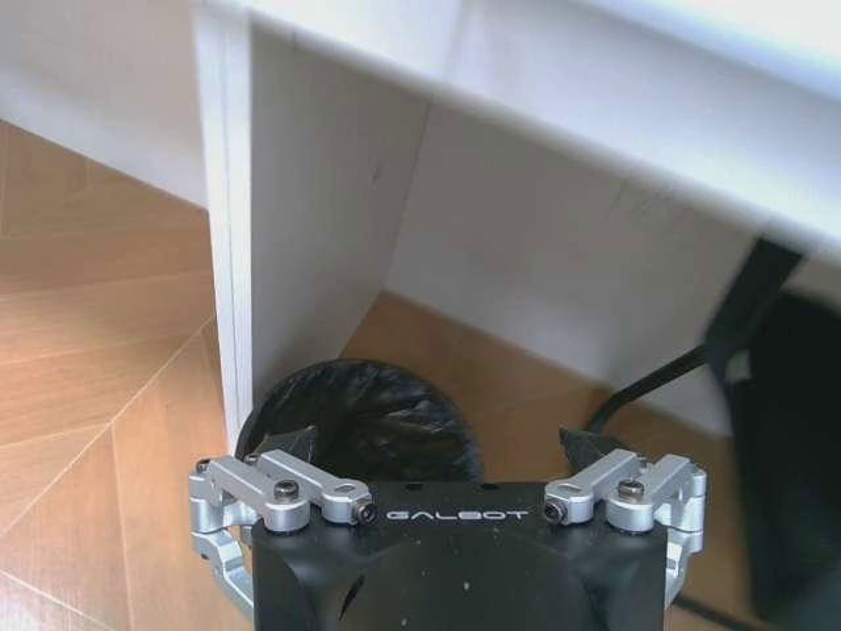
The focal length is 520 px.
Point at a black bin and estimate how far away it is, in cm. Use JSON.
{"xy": [363, 423], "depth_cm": 66.0}
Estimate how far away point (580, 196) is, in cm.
82.9
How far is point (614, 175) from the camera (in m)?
0.790
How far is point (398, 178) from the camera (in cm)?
81.6
